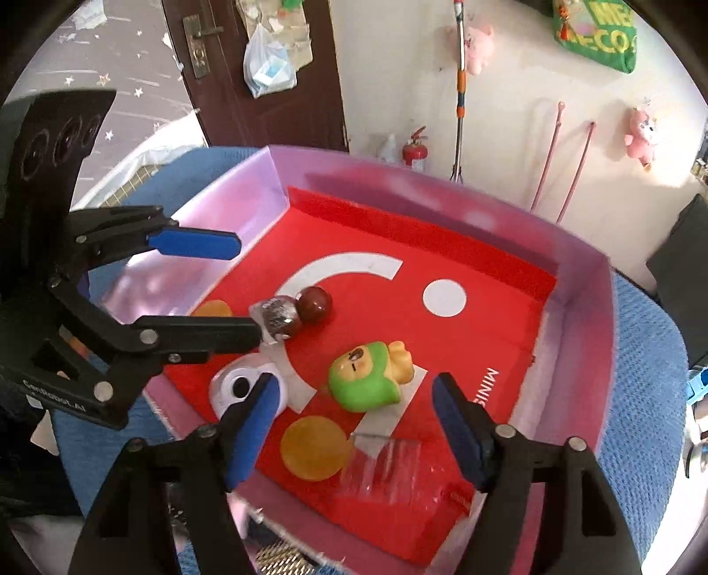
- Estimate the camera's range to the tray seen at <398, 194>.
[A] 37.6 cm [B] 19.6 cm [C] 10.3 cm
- B
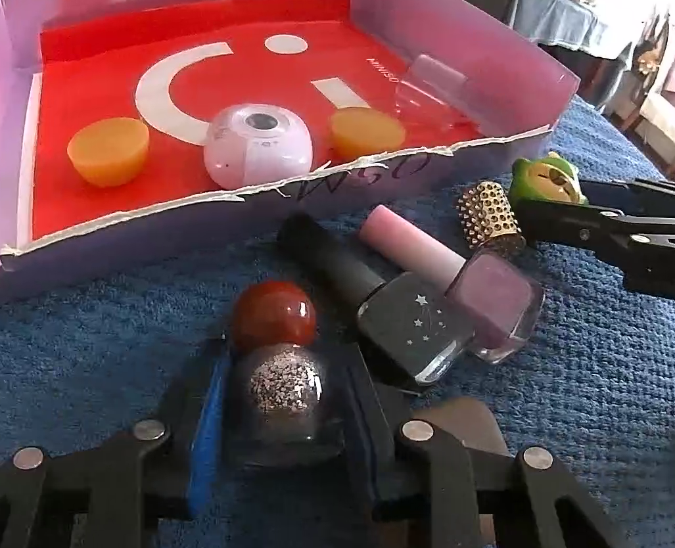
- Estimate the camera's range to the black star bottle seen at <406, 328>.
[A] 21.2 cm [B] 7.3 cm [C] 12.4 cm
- C
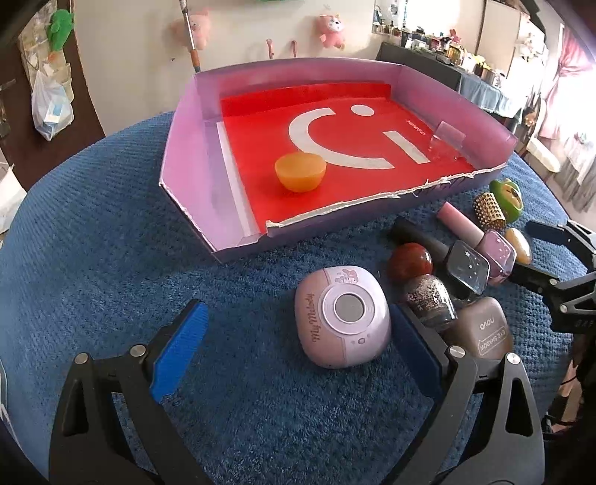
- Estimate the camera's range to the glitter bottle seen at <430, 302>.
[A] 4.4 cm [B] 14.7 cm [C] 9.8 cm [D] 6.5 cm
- C
